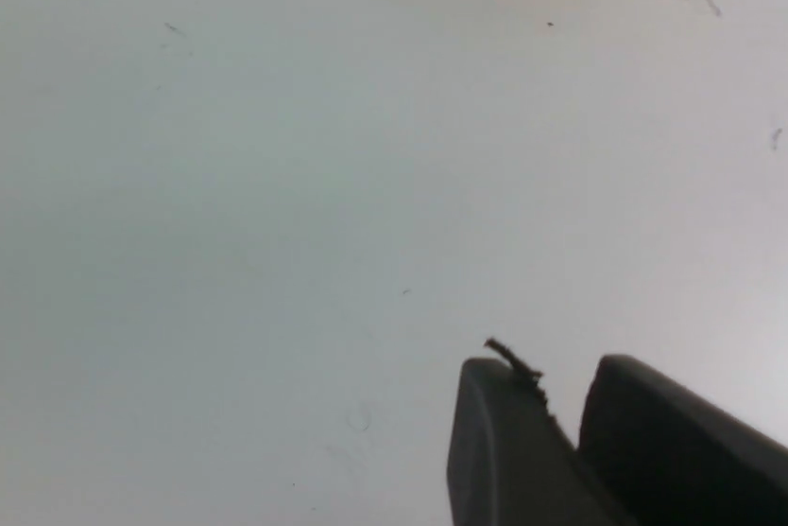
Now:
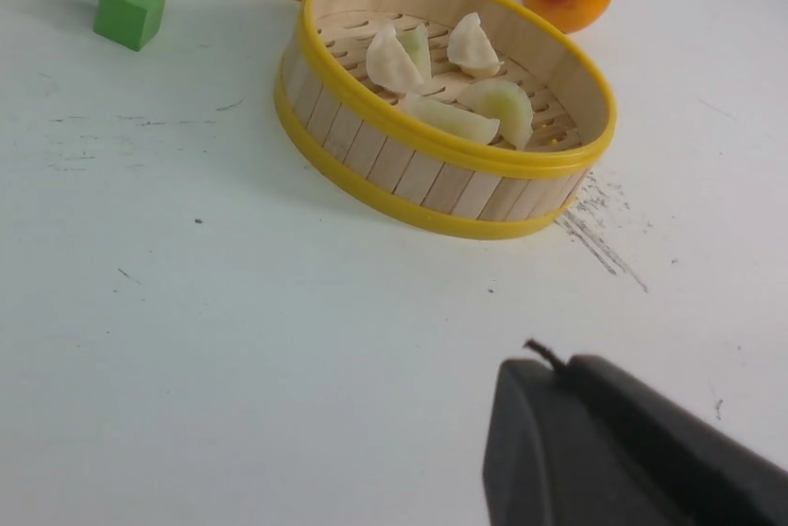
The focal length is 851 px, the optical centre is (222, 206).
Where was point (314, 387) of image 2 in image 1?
[357, 135]
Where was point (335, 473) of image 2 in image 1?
[375, 216]
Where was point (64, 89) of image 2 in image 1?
out of view
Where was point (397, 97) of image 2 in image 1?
out of view
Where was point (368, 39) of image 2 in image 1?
out of view
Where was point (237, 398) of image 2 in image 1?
[282, 149]
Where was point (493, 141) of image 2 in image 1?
out of view
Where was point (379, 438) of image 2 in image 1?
[419, 181]
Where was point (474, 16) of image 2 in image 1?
out of view
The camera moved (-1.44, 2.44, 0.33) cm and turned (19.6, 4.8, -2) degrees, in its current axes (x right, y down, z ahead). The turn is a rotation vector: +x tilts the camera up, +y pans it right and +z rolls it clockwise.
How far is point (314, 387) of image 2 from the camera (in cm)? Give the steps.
In image 1: (357, 135)
Lens distortion: small
Without the rotation = (357, 135) rotated by (-19.6, -4.8, 2) degrees = (284, 434)
Disparity in y = 434 - 387 = 47 px
Pixels from centre = 434 - 206 = 228 px
Depth = (focal length * move down - pixels from centre * move ahead) / disparity = (851 * 2.44 - 228 * 0.33) / 47 = (2076.44 - 75.24) / 47 = 2001.2 / 47 = 42.6 cm
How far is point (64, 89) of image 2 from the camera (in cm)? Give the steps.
In image 1: out of view, so can't triangulate
Depth by eye: about 54.1 cm
